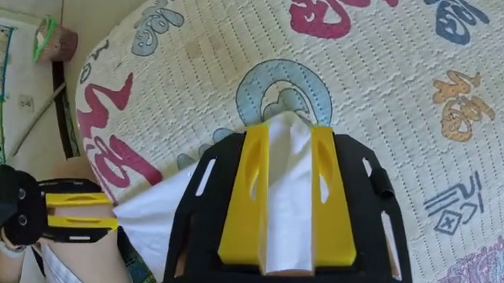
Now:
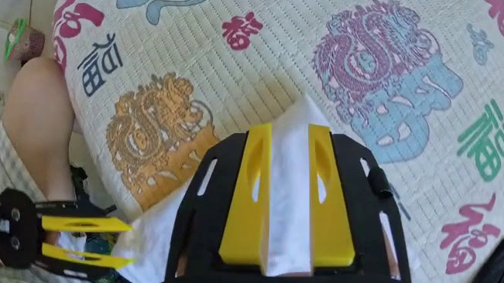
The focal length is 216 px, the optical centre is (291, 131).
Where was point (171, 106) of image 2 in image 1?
out of view
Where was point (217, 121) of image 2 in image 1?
out of view
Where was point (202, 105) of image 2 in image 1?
out of view
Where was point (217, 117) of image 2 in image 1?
out of view
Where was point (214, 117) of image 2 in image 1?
out of view
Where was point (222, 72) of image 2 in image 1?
out of view
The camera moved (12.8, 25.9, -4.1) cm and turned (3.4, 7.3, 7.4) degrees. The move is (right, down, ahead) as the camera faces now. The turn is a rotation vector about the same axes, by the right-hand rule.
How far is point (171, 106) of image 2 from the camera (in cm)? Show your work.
Match in image 1: out of view, so can't triangulate
Depth by eye ≈ 23.9 cm
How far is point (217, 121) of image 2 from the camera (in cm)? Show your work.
Match in image 1: out of view, so can't triangulate
Depth by eye ≈ 23.7 cm
